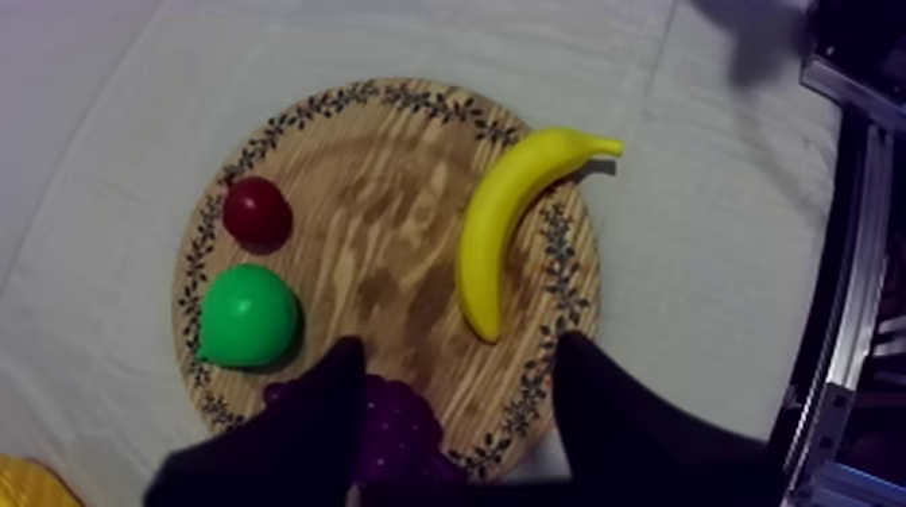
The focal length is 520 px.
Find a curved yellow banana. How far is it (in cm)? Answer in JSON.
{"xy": [503, 229], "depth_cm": 33.0}
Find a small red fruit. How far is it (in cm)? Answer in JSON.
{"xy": [256, 211], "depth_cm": 36.3}
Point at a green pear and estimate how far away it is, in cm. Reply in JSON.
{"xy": [247, 313], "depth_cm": 32.6}
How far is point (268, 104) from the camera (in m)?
0.45
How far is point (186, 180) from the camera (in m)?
0.44
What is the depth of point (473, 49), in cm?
42.0
